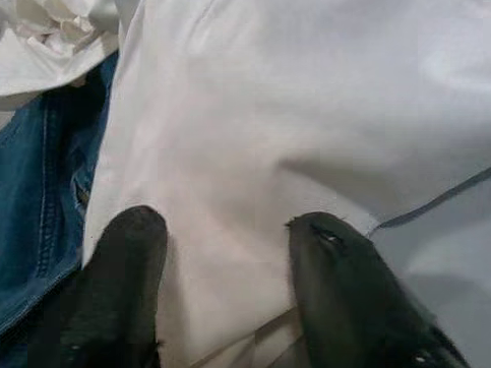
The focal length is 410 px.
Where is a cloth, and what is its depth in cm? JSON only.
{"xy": [338, 84], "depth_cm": 9.9}
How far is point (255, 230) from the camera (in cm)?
10.9
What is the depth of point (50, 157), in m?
0.270
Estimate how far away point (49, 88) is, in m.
0.256
